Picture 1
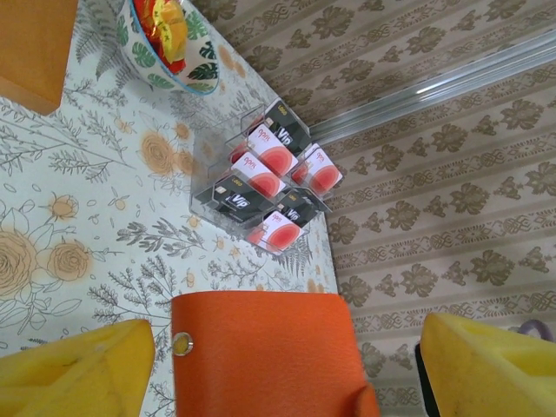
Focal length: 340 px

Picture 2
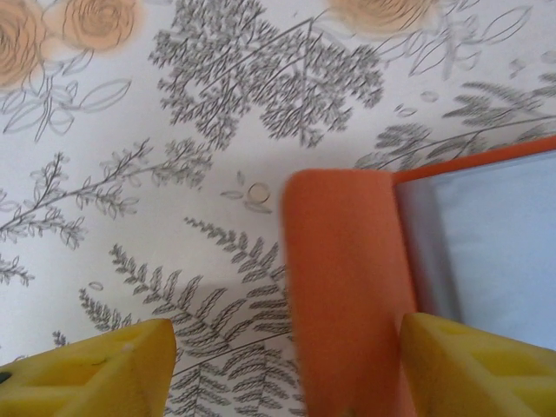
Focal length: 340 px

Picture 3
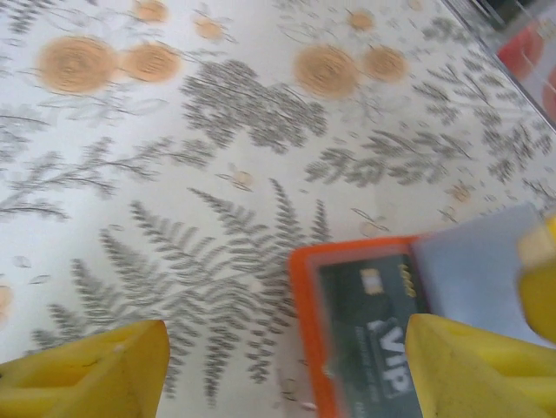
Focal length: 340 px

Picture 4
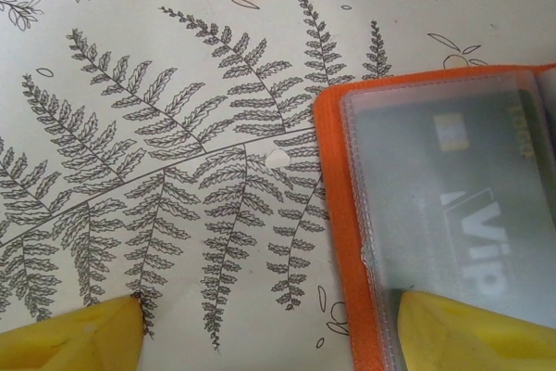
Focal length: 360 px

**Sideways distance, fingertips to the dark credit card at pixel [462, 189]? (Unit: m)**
right by 0.055

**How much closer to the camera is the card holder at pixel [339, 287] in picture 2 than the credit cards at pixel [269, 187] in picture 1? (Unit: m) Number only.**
0.315

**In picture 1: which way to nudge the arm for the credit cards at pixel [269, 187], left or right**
left

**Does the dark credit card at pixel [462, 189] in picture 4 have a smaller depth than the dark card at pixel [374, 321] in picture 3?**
yep

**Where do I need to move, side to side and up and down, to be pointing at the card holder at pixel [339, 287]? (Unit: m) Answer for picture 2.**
right by 0.015 / up by 0.009

